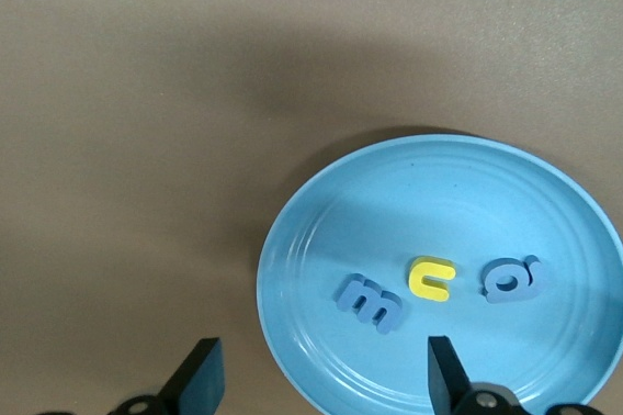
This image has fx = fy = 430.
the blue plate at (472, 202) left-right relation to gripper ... right
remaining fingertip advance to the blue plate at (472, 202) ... 0.07m
